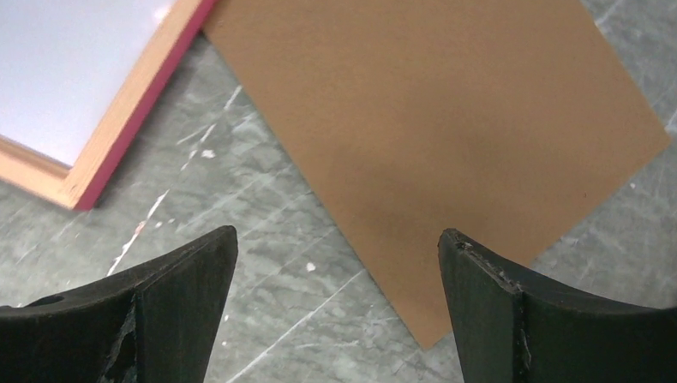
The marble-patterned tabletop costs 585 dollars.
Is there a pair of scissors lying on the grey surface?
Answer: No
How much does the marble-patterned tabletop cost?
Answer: The marble-patterned tabletop costs 585 dollars.
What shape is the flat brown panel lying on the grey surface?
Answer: Rectangular
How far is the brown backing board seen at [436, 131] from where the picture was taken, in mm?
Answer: 304 millimetres
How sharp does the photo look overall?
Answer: It looks somewhat soft and slightly blurry.
